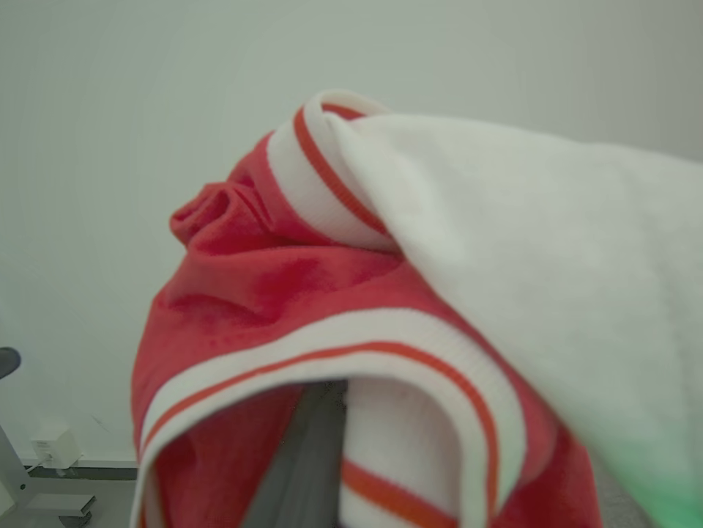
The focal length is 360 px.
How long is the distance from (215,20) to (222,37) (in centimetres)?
2.5

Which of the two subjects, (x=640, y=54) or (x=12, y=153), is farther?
(x=12, y=153)

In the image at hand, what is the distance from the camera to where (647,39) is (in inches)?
18.12

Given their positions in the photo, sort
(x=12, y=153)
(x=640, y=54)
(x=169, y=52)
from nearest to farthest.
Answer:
(x=640, y=54), (x=169, y=52), (x=12, y=153)

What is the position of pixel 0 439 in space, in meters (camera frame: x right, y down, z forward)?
(-0.750, 0.372, 0.731)

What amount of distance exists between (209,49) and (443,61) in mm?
357

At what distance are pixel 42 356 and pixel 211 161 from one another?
651 millimetres

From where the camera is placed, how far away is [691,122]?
0.47m

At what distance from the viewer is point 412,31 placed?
0.52 m

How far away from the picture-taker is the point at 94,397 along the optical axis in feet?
2.72

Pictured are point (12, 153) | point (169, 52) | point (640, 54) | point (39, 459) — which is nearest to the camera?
point (640, 54)

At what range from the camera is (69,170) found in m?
0.68

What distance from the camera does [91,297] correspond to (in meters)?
0.75

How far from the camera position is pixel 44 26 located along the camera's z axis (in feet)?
2.04

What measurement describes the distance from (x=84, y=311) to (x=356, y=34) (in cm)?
75.2

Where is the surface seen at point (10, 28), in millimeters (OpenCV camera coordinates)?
(-588, -407, 632)

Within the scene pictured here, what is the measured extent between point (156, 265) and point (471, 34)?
66.0 centimetres

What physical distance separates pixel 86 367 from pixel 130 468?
0.28m

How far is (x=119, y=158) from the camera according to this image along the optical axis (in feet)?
2.16

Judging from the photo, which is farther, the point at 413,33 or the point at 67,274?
the point at 67,274

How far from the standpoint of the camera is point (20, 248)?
755 mm

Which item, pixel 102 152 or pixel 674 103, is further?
pixel 102 152

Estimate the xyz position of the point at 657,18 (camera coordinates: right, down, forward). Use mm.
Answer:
(404, -326, 452)
